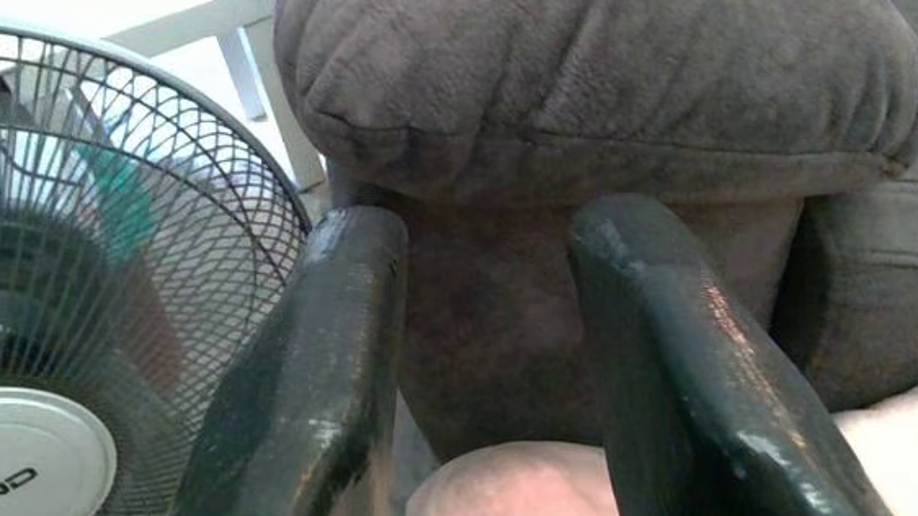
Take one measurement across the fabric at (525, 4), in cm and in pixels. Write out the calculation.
Actual size ≈ 23.3 cm
Edge pixels: (278, 4), (889, 4)
Apparent size = 889 - 278 = 611 px
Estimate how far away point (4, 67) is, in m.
0.28
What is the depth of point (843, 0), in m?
0.24
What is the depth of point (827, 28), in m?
0.23
